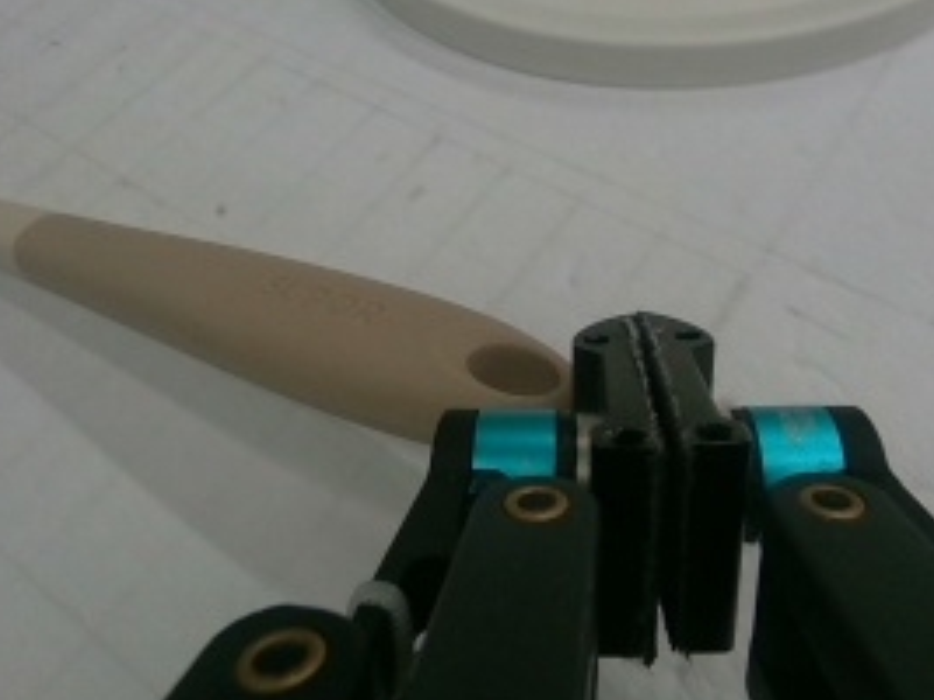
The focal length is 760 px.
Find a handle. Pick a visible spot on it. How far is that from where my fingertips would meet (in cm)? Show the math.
Where the fingertips would meet: pixel (615, 396), depth ~ 11.2 cm
Handle: pixel (351, 344), depth ~ 12.3 cm
Forward = object depth - fingertip depth = 12.3 - 11.2 = 1.1 cm
Right of the fingertips ~ -4.2 cm
Down from the fingertips ~ -0.8 cm
Straight-line distance = sqrt(forward**2 + right**2 + down**2) = sqrt(1.1**2 + (-4.2)**2 + (-0.8)**2) = 4.4 cm
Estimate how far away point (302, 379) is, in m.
0.137
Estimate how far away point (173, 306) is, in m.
0.145
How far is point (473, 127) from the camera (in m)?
0.178
